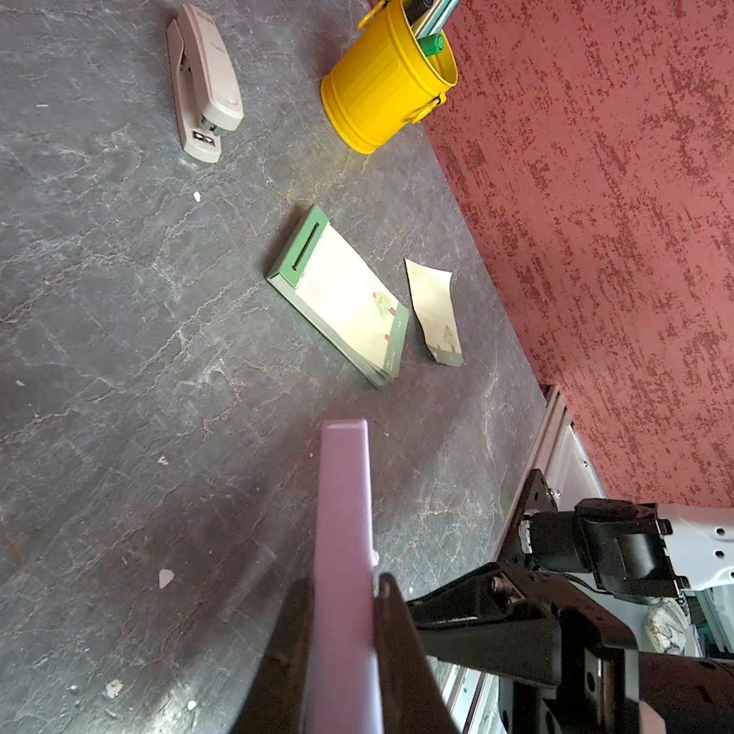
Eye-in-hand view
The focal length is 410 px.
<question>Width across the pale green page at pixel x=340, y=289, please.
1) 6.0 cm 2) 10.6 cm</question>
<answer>2</answer>
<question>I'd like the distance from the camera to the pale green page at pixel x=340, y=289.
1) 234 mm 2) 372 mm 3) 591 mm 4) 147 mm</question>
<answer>2</answer>
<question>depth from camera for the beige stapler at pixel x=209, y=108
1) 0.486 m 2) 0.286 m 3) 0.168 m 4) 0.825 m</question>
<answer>2</answer>
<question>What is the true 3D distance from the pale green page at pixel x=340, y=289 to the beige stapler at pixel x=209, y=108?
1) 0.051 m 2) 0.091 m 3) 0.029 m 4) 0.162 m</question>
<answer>4</answer>
